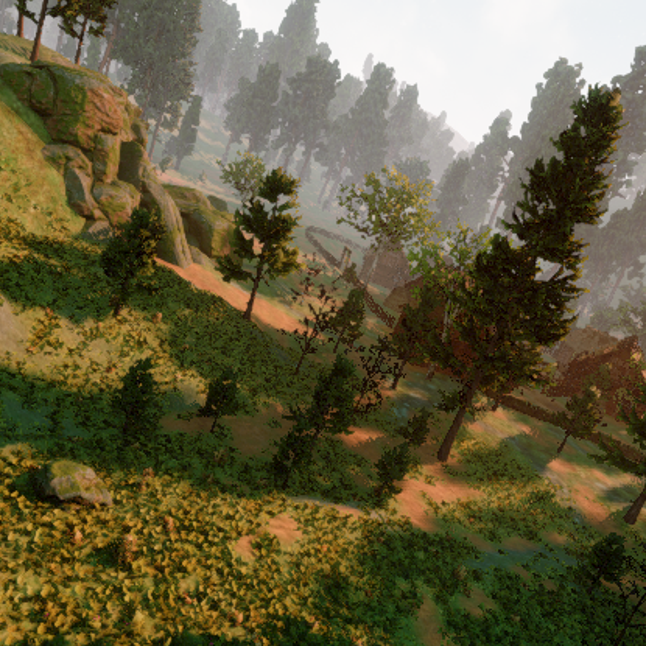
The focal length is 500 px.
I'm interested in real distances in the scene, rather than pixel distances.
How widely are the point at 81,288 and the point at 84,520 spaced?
54.5ft

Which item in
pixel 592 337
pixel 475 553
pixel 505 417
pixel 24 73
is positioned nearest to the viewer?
pixel 475 553

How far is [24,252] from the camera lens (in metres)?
27.5

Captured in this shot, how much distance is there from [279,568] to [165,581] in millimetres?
4279

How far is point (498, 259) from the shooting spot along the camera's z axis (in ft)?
98.2

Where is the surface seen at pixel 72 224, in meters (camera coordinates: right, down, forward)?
(-17.49, -6.85, 35.97)

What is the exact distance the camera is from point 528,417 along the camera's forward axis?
147ft

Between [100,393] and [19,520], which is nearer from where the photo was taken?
[19,520]

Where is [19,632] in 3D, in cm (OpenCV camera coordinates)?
(-665, 684, 1123)

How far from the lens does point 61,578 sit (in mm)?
13008

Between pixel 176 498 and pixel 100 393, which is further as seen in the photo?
pixel 100 393

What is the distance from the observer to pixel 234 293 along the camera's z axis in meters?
44.6

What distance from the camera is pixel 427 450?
35103 mm

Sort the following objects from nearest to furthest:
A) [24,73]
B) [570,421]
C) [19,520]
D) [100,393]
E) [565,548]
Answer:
1. [19,520]
2. [100,393]
3. [565,548]
4. [24,73]
5. [570,421]

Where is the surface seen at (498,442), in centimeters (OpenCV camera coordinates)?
(1392, 946, 3842)

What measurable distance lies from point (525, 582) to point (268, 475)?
1360 centimetres

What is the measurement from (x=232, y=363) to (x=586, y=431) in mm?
27875

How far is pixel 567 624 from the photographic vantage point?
70.9 feet

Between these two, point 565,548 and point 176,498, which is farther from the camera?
point 565,548

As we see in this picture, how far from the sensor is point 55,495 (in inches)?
599

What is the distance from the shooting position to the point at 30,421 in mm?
18582

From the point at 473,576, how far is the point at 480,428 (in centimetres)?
1787

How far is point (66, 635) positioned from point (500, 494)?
92.1 ft
